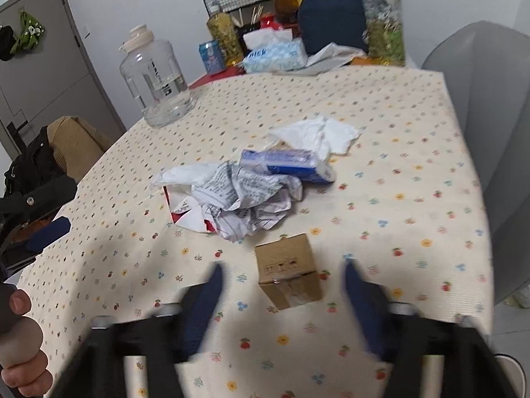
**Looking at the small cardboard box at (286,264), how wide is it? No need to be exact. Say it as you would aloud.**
three centimetres

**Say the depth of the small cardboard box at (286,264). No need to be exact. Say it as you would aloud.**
twelve centimetres

